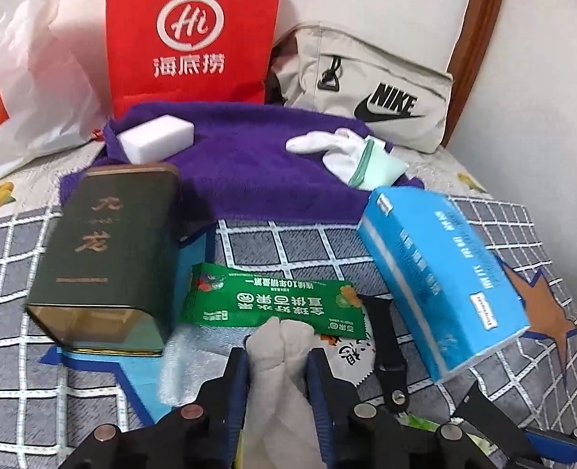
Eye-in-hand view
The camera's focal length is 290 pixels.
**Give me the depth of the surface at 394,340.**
about 0.191 meters

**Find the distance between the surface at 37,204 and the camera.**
about 0.225 meters

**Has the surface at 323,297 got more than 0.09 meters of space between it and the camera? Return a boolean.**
true

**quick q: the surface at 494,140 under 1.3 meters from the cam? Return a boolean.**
true

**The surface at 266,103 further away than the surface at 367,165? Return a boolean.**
true

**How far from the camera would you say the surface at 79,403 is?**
about 0.116 meters

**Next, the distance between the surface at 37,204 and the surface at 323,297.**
about 0.309 meters

